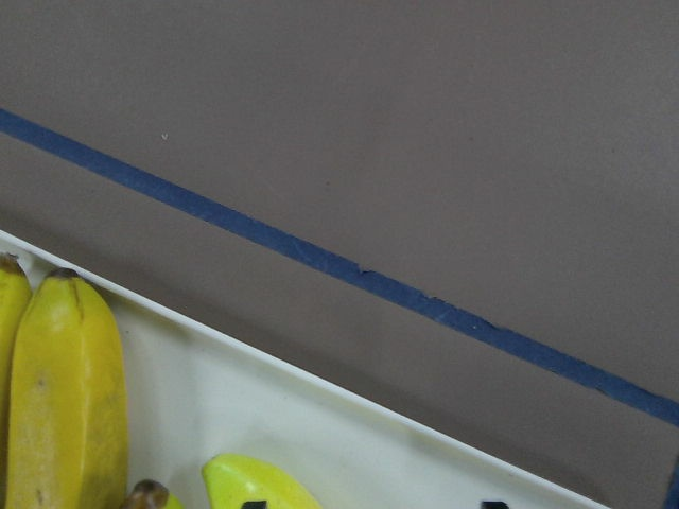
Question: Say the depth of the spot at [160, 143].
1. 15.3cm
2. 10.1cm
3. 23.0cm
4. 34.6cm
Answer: 3

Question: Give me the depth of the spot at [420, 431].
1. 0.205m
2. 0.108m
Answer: 1

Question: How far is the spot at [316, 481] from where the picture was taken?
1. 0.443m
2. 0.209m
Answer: 2

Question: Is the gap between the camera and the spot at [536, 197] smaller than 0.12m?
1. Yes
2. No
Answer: 2

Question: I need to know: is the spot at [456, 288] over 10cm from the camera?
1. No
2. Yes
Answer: 2

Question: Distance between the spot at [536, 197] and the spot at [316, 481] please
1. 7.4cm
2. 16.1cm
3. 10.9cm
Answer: 2

